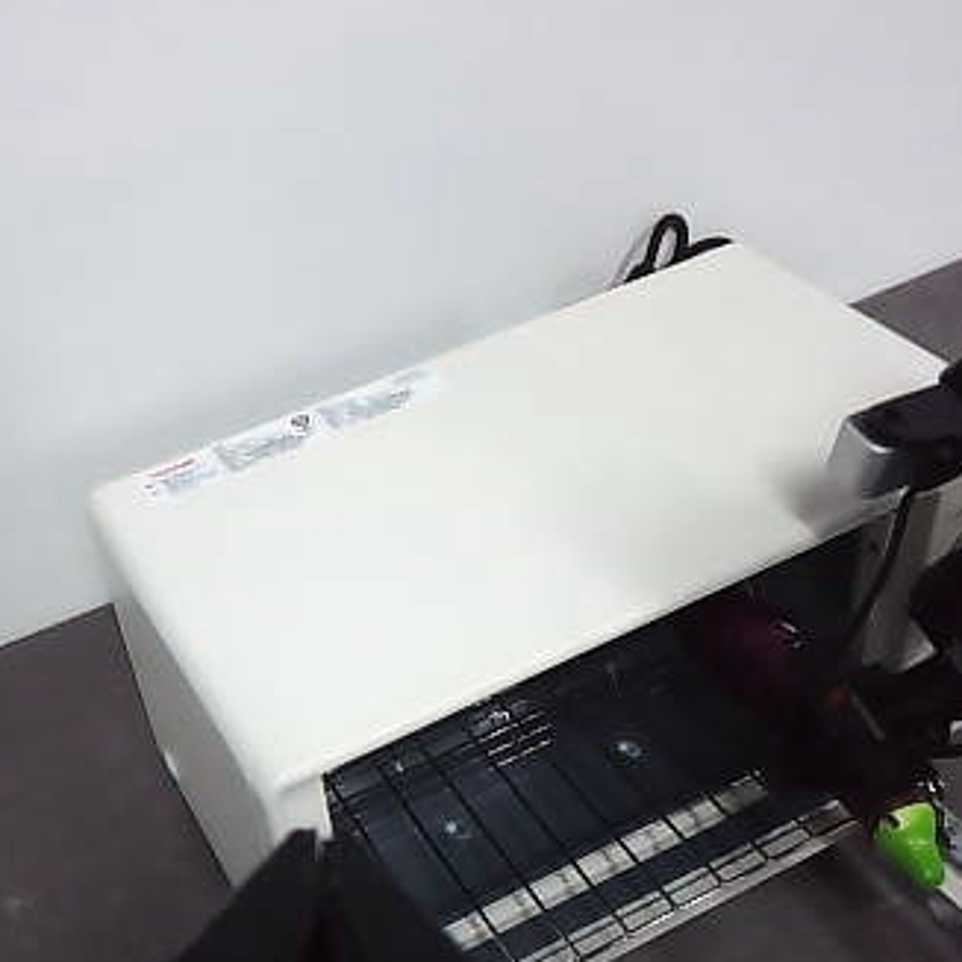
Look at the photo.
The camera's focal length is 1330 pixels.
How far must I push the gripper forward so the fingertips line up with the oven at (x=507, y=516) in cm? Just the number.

42

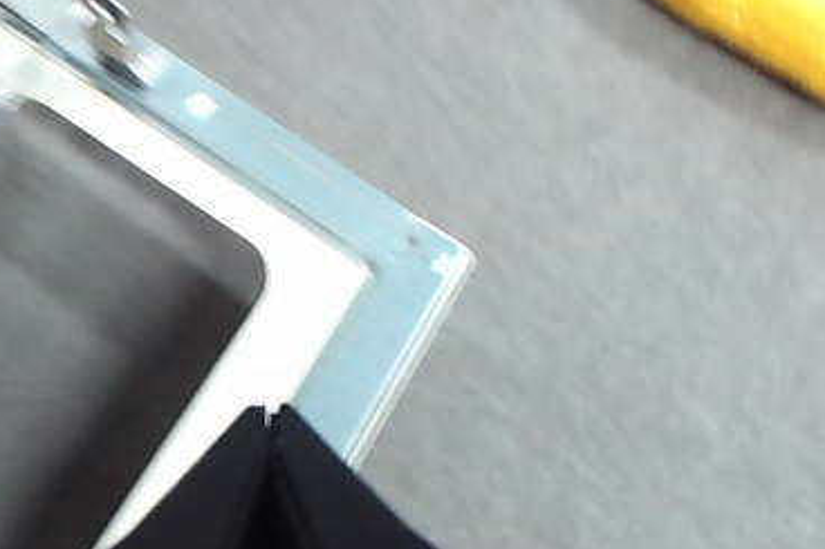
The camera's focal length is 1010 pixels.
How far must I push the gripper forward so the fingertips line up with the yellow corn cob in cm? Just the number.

26

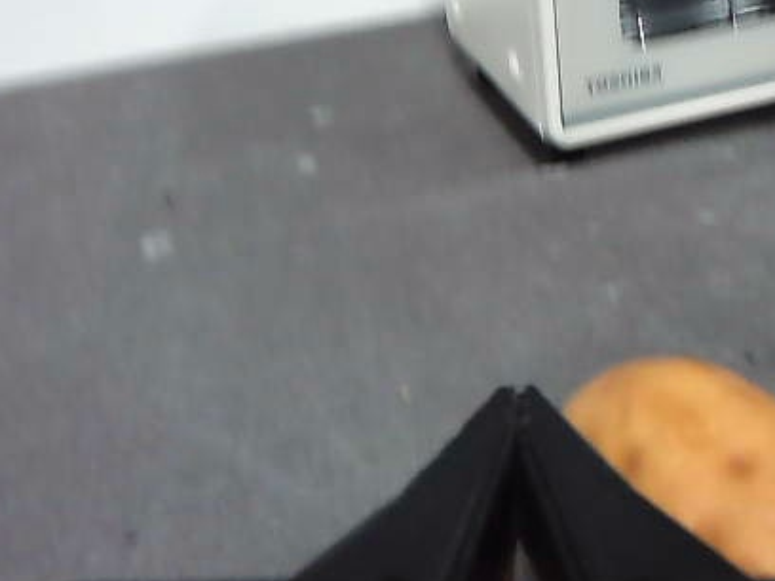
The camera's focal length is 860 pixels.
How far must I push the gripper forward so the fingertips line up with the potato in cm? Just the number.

7

